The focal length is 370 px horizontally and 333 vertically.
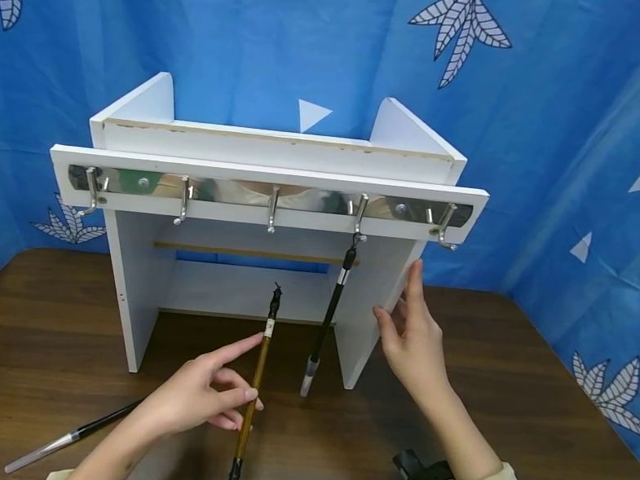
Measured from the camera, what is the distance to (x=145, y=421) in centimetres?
30.8

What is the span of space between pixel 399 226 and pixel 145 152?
25.3cm

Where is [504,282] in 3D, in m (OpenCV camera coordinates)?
(0.383, 0.097, 0.863)

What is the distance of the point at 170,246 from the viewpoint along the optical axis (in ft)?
1.73

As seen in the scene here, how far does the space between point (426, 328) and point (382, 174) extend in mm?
196

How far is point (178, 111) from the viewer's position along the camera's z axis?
52.8 centimetres

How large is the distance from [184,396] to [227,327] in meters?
0.23

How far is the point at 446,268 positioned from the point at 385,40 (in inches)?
19.21

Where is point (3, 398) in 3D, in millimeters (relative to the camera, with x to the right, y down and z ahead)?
(-409, 230, 439)

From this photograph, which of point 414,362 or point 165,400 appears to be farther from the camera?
point 414,362

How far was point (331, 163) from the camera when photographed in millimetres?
326

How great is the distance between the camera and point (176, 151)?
0.30 meters

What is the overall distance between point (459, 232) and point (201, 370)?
0.29 m

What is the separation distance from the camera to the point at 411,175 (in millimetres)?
343

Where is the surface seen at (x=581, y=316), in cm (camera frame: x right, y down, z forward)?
(42.0, 13.7, 68.9)

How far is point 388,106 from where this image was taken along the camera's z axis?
52.1 centimetres

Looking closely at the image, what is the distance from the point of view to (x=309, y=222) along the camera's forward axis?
35.0 centimetres

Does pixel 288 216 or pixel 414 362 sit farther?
pixel 414 362

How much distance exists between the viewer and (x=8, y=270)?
2.031 ft

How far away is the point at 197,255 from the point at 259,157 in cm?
45.5
